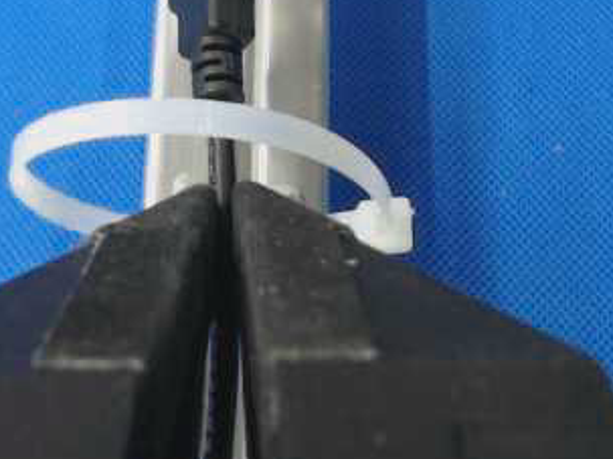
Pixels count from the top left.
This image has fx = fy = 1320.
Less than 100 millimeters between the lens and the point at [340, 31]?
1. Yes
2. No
2
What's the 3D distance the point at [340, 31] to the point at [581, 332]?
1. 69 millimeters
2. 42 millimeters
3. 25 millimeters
1
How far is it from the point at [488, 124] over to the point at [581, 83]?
19 millimeters
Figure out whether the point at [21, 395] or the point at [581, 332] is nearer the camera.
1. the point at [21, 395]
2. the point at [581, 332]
1
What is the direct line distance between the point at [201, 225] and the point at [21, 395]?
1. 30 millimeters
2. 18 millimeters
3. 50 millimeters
3
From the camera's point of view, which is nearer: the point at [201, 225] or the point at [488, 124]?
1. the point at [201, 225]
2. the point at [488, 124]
1
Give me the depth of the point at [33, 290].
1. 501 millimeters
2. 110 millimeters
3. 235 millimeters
2
